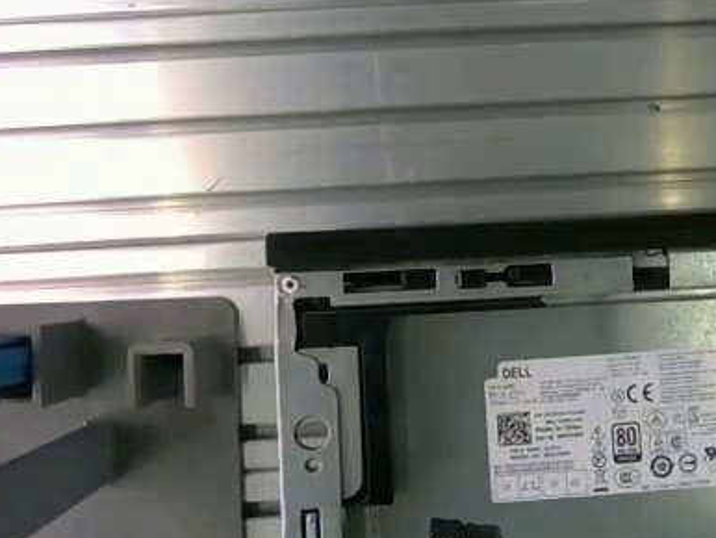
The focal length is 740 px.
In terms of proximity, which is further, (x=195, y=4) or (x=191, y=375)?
(x=195, y=4)

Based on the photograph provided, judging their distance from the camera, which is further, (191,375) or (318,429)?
(191,375)

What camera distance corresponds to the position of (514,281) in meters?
0.208

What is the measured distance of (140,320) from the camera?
15.09 inches

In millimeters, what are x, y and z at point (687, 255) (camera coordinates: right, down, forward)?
(96, -4, 205)

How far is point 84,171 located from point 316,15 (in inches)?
5.69

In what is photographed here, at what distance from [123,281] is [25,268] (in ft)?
0.168

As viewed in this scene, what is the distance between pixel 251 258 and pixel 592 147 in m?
0.186

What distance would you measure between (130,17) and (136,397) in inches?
7.70

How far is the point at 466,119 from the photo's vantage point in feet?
1.238

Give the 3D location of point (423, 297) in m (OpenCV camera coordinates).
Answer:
(0.019, 0.008, 0.211)

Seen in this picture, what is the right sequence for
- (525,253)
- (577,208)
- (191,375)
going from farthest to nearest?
(577,208), (191,375), (525,253)

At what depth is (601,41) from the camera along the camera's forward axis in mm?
373

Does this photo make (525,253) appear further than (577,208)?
No

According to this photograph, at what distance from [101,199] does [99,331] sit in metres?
0.068

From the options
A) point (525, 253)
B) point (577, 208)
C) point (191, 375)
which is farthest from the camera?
point (577, 208)

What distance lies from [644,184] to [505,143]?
0.076 meters

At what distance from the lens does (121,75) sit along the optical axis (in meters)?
0.390

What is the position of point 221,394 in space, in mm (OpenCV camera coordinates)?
(-68, 63, 379)

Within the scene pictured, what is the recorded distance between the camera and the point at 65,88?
1.285 feet

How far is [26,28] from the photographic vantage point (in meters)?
0.393

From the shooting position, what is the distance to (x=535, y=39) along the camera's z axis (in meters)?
0.375

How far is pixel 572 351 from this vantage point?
21.6 centimetres
